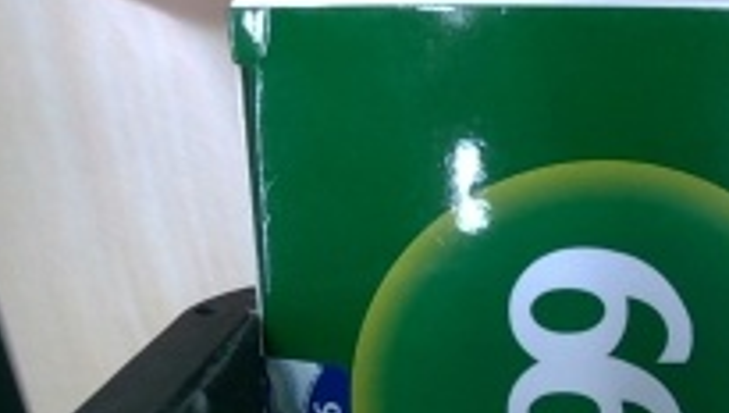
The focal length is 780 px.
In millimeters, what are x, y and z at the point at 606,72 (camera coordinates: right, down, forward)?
(25, -14, 77)

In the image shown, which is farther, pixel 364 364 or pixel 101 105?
pixel 101 105

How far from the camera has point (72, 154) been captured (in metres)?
0.28

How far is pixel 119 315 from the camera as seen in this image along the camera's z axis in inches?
11.34

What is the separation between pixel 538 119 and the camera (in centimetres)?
7.9

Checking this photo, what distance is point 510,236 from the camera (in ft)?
0.27

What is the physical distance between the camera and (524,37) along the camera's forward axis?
7.8cm

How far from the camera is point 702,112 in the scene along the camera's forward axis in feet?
0.25

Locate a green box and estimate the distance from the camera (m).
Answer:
(592, 364), 0.081 m

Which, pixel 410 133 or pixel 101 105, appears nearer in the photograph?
pixel 410 133

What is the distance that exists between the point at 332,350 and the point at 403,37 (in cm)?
3.5

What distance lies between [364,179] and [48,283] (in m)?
0.23

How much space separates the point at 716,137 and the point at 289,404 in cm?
5.5

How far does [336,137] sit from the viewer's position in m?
0.08

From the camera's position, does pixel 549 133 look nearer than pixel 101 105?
Yes

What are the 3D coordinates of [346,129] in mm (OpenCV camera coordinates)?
(-2, -8, 84)

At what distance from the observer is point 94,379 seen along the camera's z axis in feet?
0.96

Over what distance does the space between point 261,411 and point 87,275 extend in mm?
214
